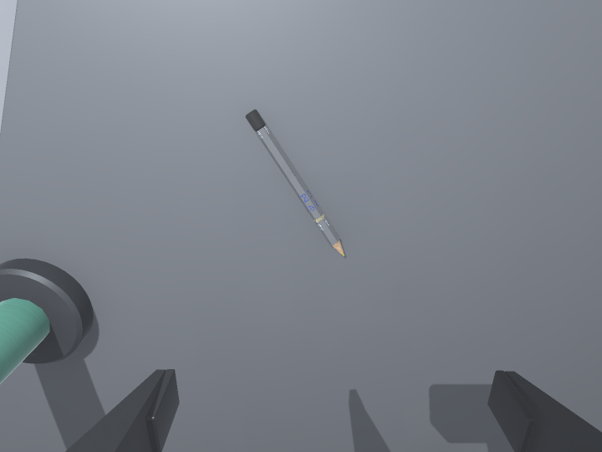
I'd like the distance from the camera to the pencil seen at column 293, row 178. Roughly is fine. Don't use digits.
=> Two hundred seventy millimetres.
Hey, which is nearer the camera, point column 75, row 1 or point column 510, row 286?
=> Point column 75, row 1.
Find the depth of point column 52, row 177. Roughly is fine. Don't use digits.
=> Two hundred eighty-two millimetres.
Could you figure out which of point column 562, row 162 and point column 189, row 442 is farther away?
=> Point column 189, row 442.
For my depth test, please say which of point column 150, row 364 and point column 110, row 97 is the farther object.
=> Point column 150, row 364.
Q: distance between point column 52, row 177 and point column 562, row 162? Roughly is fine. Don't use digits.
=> Three hundred sixty-four millimetres.
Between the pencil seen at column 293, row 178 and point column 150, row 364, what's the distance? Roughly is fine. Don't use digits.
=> Two hundred fifteen millimetres.
